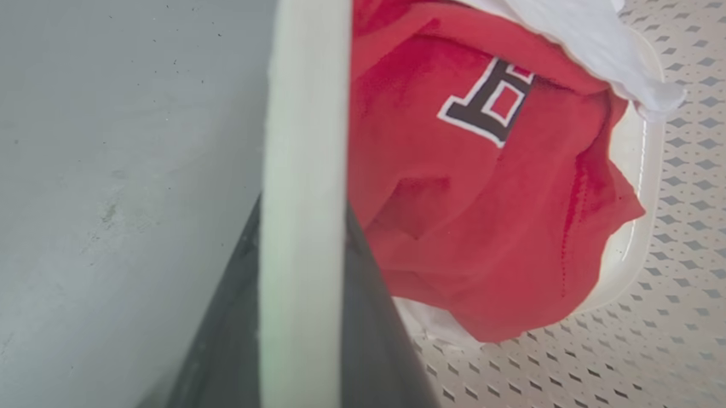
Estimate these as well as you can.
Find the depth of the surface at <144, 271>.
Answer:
around 429 millimetres
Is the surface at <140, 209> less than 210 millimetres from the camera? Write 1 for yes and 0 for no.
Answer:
0
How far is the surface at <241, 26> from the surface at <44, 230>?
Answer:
around 299 millimetres
